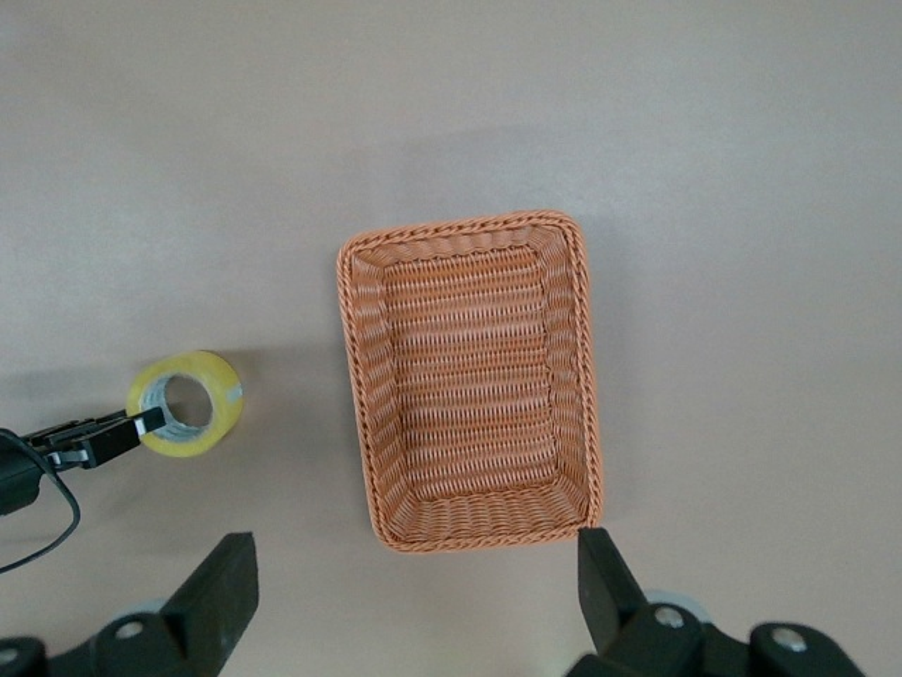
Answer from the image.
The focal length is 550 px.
in this photo, which way does the basket @ (358, 382) have to slide to end up at the tape: right or left? Answer: left
Does the basket @ (358, 382) measure less than 600 millimetres in width? (Y/N) Answer: Y
